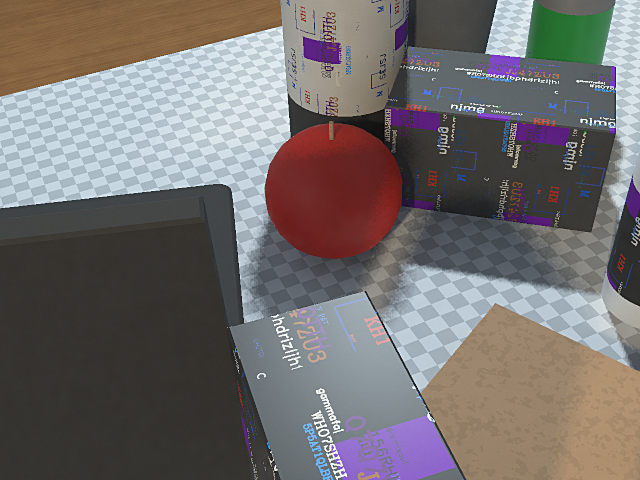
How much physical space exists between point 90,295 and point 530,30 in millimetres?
411

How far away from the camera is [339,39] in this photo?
18.12 inches

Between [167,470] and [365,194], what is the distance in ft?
0.560

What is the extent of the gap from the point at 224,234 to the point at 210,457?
0.171 metres

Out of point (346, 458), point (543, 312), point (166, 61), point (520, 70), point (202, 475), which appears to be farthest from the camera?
point (166, 61)

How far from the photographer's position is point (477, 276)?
44.5 cm

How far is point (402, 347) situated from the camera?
410 mm

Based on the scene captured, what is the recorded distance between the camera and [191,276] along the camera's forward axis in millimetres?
211

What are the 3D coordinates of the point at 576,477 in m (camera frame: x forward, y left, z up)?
(0.327, -0.103, -0.095)

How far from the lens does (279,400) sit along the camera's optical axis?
190 mm

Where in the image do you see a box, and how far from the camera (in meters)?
[502, 136], 0.440 meters

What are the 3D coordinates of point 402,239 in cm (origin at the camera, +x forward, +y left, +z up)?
(47.0, -4.8, 0.0)

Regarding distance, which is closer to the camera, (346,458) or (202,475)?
(346,458)

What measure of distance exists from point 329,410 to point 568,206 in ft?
1.017

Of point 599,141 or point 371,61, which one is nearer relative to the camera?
point 599,141

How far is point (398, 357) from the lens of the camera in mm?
198

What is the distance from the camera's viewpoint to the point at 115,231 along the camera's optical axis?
19.1 centimetres

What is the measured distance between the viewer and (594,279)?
44.0 centimetres
